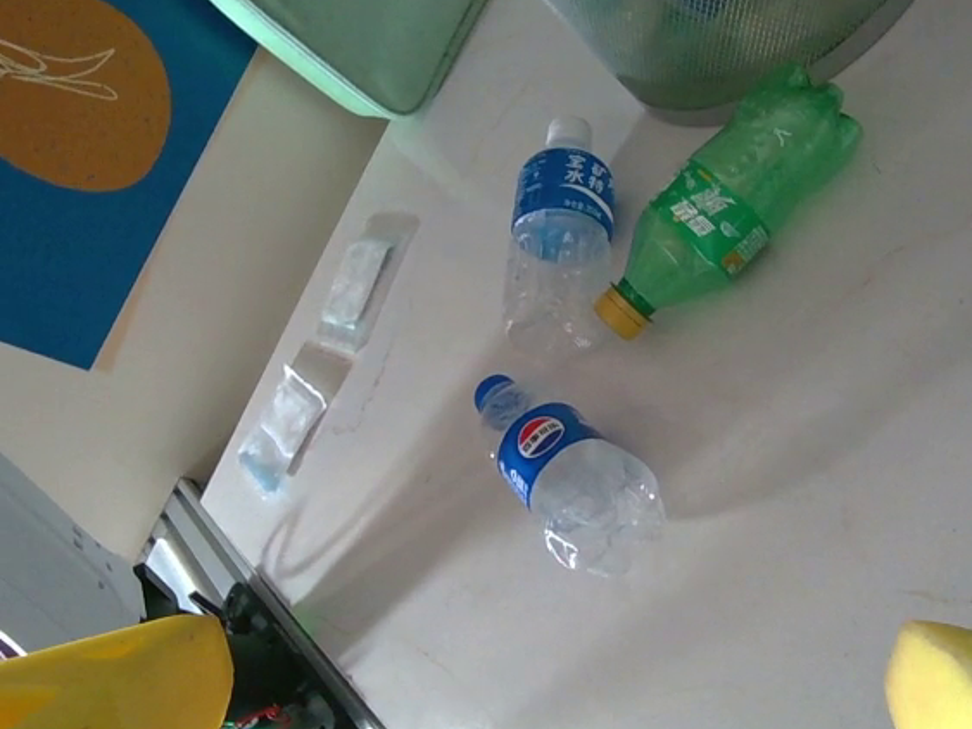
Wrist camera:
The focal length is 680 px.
<question>What gripper opening do I need for the green bottle, in meters?</question>
<answer>0.059 m.</answer>
<question>Work out how far the green bottle is from the camera's viewpoint. Measure in meters.</question>
<answer>0.334 m.</answer>
<question>Can you measure the green bottle at 734,194 to the table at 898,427, in meters?</question>
<answer>0.135 m.</answer>
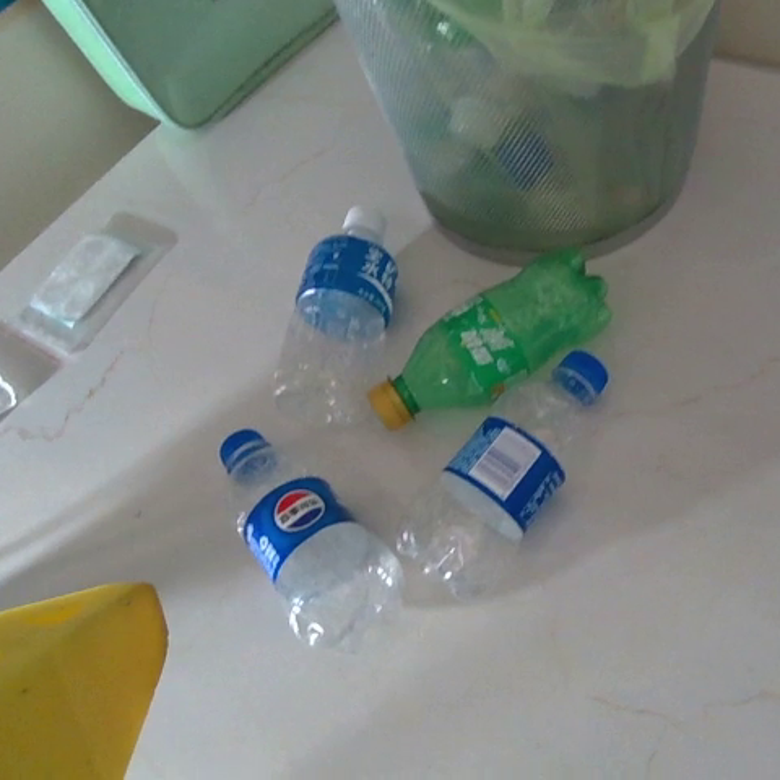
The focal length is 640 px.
<question>What gripper opening do I need for the green yellow-capped bottle, in meters?</question>
<answer>0.055 m.</answer>
<question>Work out how far the green yellow-capped bottle is from the camera's viewpoint. Measure in meters.</question>
<answer>0.374 m.</answer>
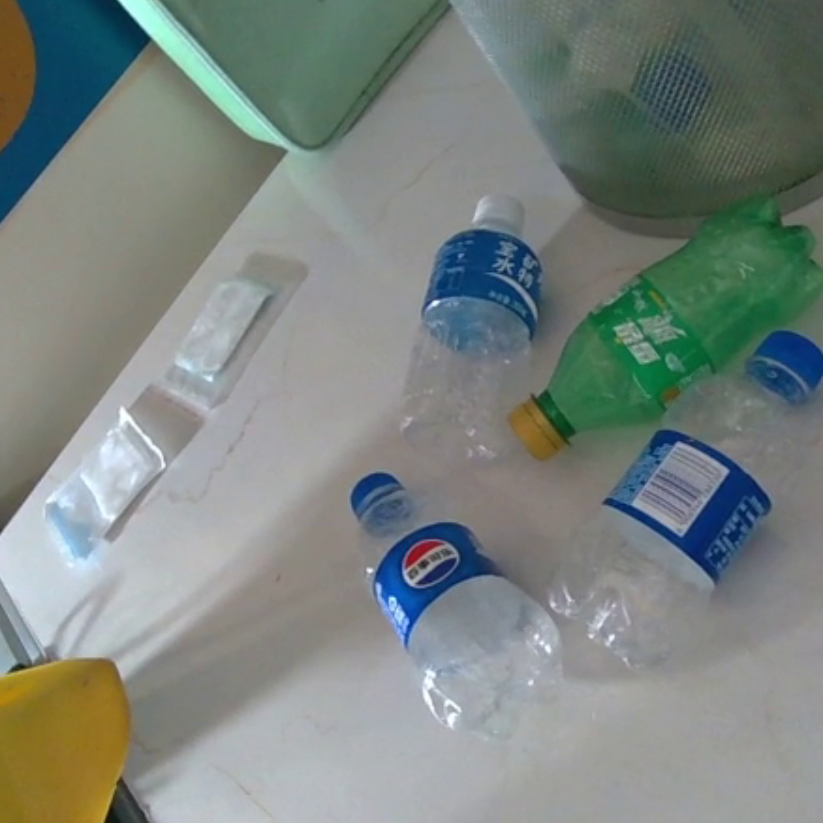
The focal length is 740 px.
<question>What gripper opening do I need for the loose green bottle at 673,324, in meters?</question>
<answer>0.053 m.</answer>
<question>Work out how far the loose green bottle at 673,324 is from the camera's viewpoint. Measure in meters.</question>
<answer>0.328 m.</answer>
